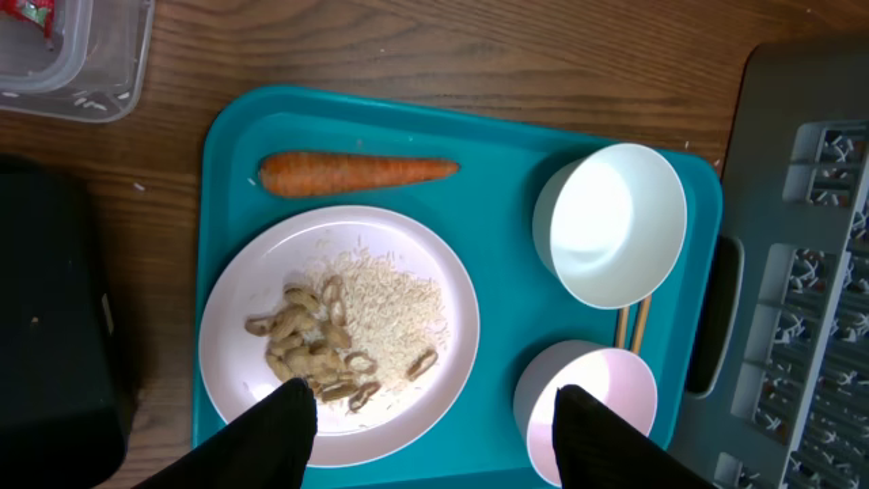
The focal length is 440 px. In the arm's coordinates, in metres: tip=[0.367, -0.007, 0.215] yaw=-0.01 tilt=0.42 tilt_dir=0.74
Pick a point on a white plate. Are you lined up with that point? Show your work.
White plate: pixel (323, 232)
Going straight down, the gripper lands at: (335, 242)
Error right in the image ~ -0.007 m
Error up in the image ~ 0.007 m
Image right, in the arm's axes = (cos(yaw), sin(yaw)) = (cos(-0.01), sin(-0.01)) = (1.000, -0.010)
Image up, in the arm's axes = (-sin(yaw), cos(yaw)) = (0.010, 1.000)
Move = error right * image right + error up * image up = -0.007 * (1.000, -0.010) + 0.007 * (0.010, 1.000) = (-0.007, 0.007) m
Goal = tip + move = (0.367, -0.007) + (-0.007, 0.007) = (0.360, 0.000) m
Length of the move = sqrt((-0.007)**2 + 0.007**2) = 0.010 m
Lined up (within 0.02 m)? 0.010 < 0.02, so yes
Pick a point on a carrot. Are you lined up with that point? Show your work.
Carrot: pixel (296, 174)
Going straight down, the gripper lands at: (335, 242)
Error right in the image ~ -0.023 m
Error up in the image ~ 0.045 m
Image right, in the arm's axes = (cos(yaw), sin(yaw)) = (cos(-0.01), sin(-0.01)) = (1.000, -0.010)
Image up, in the arm's axes = (-sin(yaw), cos(yaw)) = (0.010, 1.000)
Move = error right * image right + error up * image up = -0.023 * (1.000, -0.010) + 0.045 * (0.010, 1.000) = (-0.023, 0.045) m
Goal = tip + move = (0.367, -0.007) + (-0.023, 0.045) = (0.344, 0.038) m
Length of the move = sqrt((-0.023)**2 + 0.045**2) = 0.051 m
Lined up (within 0.02 m)? 0.051 >= 0.02, so no
